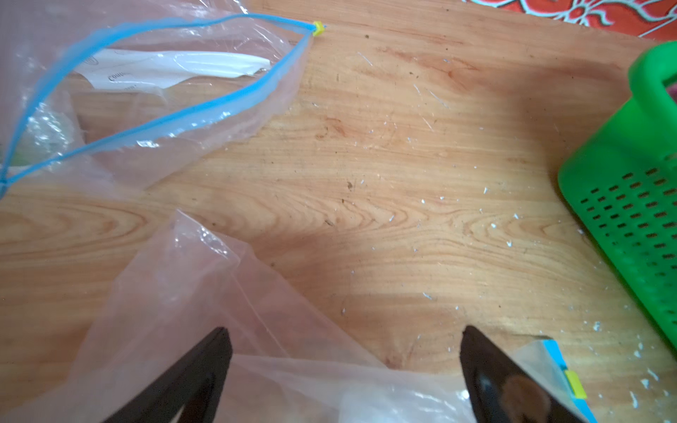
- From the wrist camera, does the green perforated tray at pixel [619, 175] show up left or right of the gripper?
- Right.
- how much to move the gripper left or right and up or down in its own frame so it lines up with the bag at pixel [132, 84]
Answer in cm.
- Left: 17.3 centimeters / up: 8.3 centimeters.
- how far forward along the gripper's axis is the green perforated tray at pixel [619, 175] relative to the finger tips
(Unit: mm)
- 105 millimeters.
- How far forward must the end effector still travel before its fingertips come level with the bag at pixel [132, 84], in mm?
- 153 millimeters.
